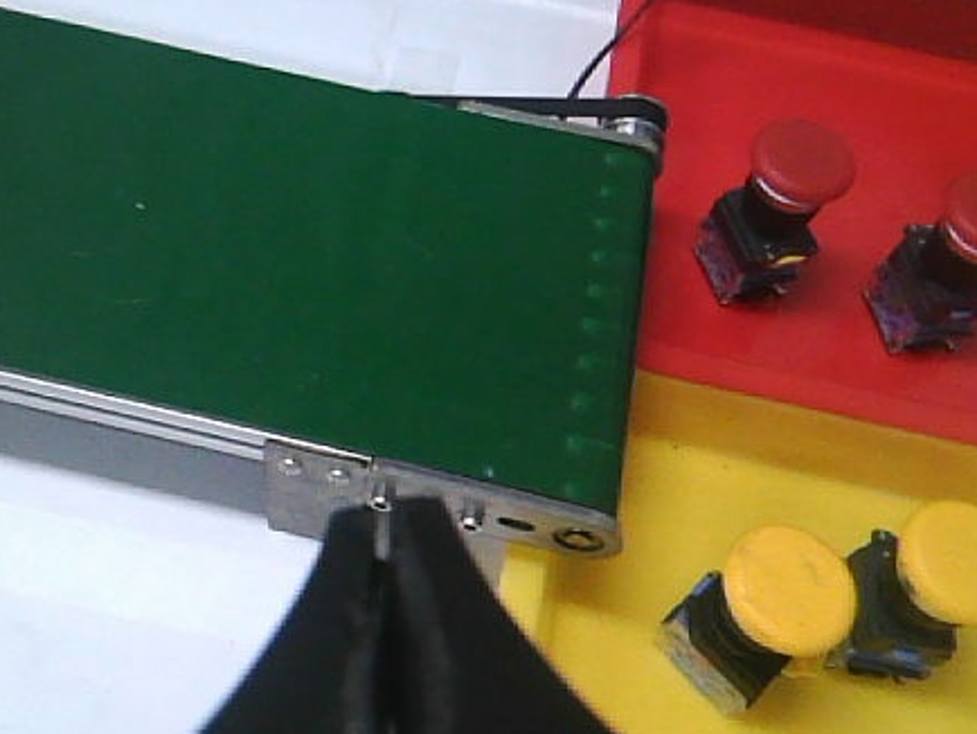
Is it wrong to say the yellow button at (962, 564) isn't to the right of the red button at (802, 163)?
Yes.

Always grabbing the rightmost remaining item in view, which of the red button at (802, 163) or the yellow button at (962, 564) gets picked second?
The red button.

